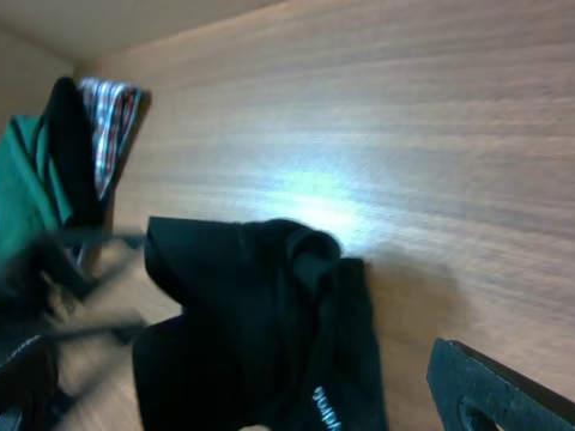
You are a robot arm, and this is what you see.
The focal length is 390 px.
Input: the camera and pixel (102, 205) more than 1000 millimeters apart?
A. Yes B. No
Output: B
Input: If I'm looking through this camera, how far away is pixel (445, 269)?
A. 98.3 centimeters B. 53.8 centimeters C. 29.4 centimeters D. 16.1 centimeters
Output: C
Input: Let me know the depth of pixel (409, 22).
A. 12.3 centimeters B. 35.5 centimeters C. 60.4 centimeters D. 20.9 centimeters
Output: B
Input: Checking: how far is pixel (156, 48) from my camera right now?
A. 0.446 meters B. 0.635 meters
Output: B
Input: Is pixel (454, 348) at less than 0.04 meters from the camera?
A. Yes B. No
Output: B
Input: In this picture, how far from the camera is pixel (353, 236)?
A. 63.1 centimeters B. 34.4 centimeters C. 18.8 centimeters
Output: B
